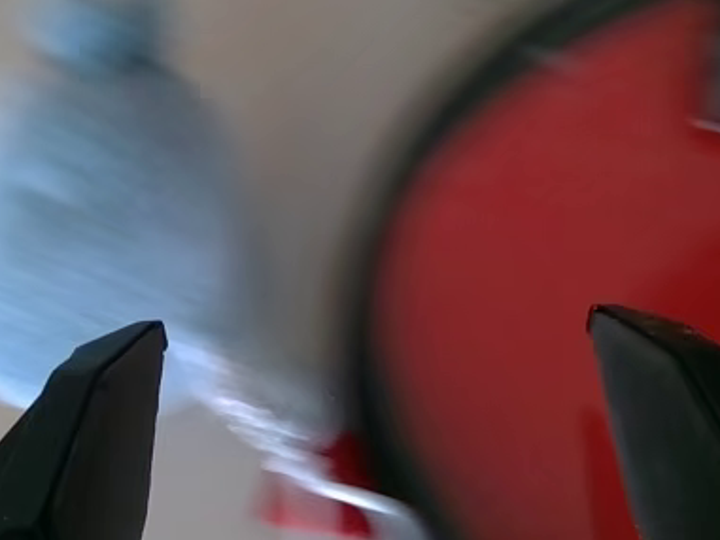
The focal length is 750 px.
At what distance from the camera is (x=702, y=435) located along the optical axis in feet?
0.290

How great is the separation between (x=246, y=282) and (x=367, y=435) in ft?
0.197

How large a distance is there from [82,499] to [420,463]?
0.106 metres

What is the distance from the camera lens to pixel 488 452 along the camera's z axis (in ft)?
0.564

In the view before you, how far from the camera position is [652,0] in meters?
0.201

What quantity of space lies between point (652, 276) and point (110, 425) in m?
0.131

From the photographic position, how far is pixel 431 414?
0.179 meters

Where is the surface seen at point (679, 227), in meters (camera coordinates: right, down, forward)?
(0.074, -0.010, 0.179)

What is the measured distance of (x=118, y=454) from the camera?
0.317 feet

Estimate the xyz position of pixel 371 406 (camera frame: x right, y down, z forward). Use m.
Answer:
(0.003, 0.034, 0.186)

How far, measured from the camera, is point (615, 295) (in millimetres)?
177

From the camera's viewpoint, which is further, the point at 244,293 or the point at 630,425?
the point at 244,293

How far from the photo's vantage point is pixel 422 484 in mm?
174

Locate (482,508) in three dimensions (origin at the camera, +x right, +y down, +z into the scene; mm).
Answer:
(28, 54, 168)

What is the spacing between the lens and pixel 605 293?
0.581ft

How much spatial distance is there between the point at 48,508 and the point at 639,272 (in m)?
0.144

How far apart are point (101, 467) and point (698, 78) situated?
16.8 cm

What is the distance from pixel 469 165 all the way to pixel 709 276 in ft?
0.213

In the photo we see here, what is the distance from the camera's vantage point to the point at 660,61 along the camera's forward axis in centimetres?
19.5
